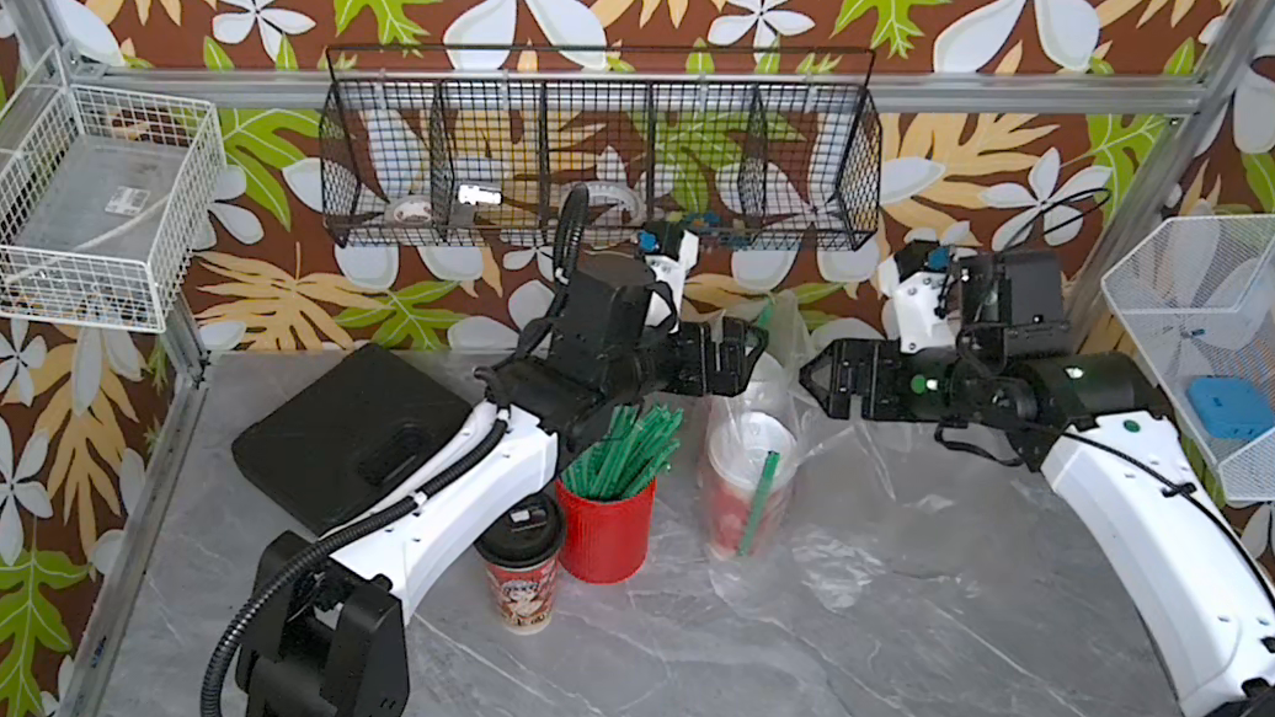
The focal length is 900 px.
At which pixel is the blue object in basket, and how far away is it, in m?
(1235, 407), 0.815 m
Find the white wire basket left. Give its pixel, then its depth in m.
(76, 202), 0.880 m
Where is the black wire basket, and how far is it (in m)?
(486, 145), 1.011 m
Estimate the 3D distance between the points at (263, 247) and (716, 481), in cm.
64.4
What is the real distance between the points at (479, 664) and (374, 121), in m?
0.590
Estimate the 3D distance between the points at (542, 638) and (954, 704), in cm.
43.0
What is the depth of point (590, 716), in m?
0.917
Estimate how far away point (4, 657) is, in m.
0.867
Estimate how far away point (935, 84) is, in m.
0.959
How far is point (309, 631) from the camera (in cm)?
56.7
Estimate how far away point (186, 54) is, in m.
0.931
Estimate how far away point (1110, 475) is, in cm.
52.6
